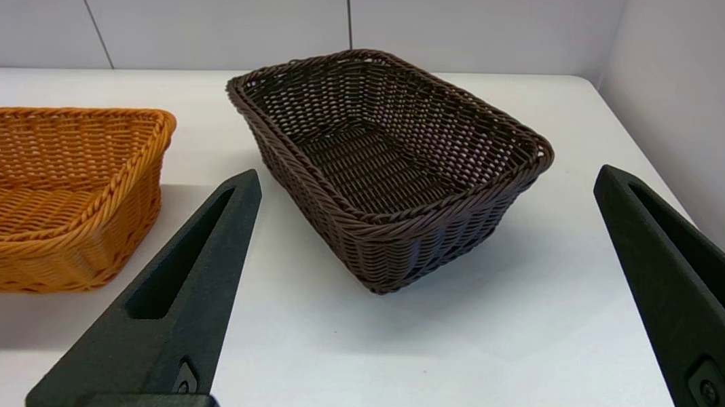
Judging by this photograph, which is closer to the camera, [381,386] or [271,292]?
[381,386]

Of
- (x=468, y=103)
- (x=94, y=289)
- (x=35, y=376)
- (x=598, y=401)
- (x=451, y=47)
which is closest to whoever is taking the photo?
(x=598, y=401)

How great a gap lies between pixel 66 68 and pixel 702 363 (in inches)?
35.18

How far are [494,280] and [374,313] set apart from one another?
10.1 centimetres

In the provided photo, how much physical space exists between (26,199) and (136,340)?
481 mm

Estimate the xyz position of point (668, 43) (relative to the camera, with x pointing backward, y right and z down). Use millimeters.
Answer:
(-495, 364, -191)

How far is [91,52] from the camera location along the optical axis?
2.363 feet

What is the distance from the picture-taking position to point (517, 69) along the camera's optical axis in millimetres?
669

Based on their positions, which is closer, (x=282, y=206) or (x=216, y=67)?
(x=282, y=206)

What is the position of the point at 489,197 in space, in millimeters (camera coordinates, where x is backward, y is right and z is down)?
(-304, 89, -5)

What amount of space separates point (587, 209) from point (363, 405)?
283mm

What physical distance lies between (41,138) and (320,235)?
30.1 cm

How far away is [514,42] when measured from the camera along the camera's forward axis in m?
0.643

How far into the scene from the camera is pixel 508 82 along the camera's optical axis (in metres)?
0.650

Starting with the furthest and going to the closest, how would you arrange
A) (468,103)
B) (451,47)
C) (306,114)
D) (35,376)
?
(451,47) → (306,114) → (468,103) → (35,376)

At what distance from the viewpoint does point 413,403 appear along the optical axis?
10.74 inches

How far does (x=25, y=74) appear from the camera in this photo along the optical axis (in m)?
0.724

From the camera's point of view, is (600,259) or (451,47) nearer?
(600,259)

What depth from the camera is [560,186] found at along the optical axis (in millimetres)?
442

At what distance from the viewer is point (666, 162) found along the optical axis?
494mm

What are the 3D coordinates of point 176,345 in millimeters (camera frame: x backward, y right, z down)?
(-76, -32, 24)

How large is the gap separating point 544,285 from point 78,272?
353 mm

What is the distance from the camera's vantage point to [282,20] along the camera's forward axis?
0.656 m
